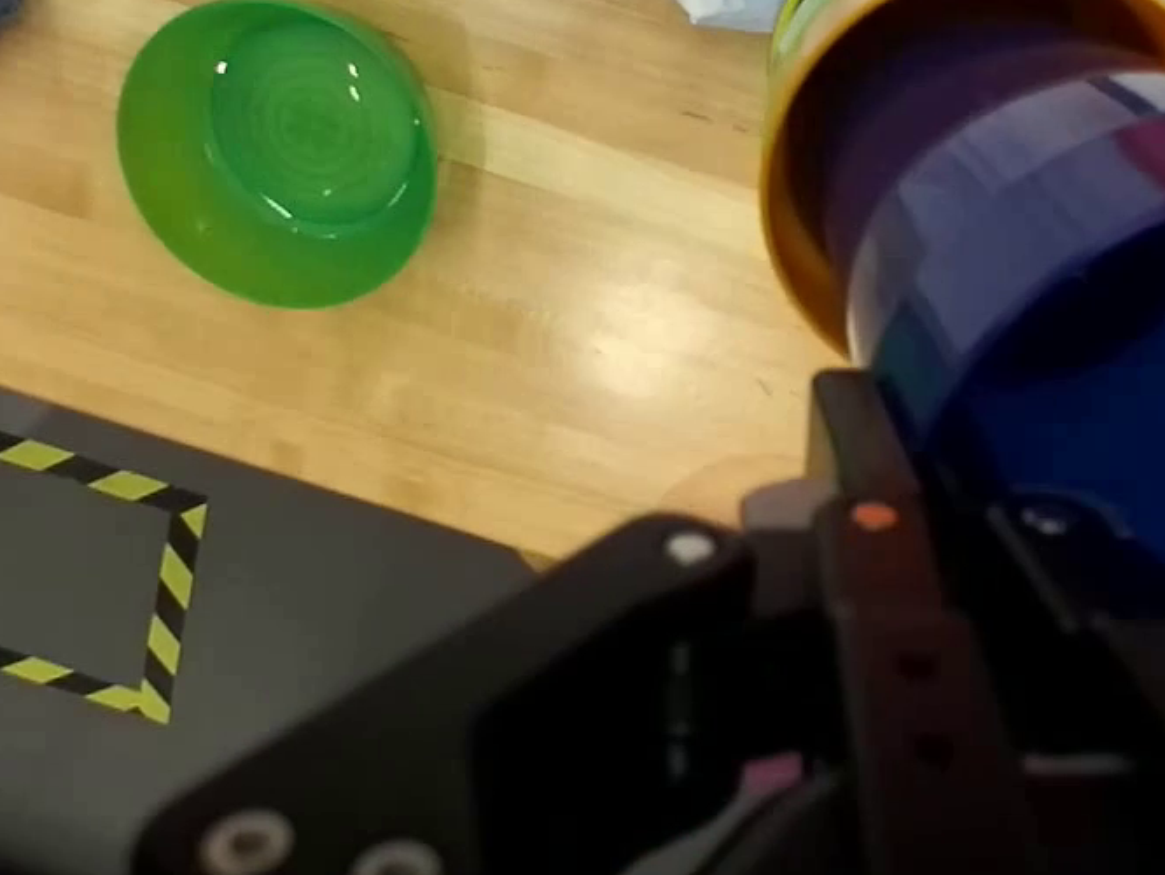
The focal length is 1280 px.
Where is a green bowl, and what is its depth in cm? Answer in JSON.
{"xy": [277, 153], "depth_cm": 51.4}
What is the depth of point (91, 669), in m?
2.050
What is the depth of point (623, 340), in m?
0.540
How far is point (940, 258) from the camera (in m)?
0.159
